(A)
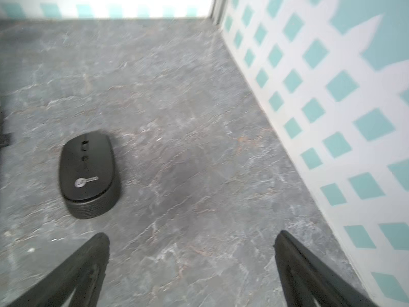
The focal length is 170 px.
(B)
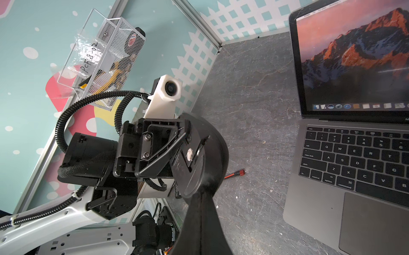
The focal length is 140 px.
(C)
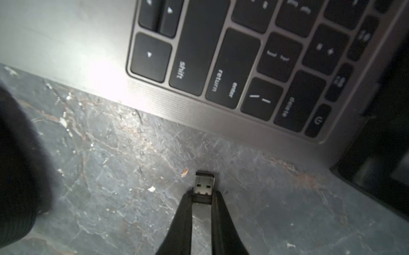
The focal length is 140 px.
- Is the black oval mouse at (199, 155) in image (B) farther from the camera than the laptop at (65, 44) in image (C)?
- Yes
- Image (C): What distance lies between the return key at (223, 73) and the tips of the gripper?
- About 7.9 centimetres
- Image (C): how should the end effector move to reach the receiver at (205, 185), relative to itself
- 0.2 centimetres right; 1.3 centimetres up; 0.3 centimetres forward
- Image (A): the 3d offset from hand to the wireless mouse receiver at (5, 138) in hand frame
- 22.9 centimetres left; 0.5 centimetres up; 12.8 centimetres forward
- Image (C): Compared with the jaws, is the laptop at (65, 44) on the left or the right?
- Left
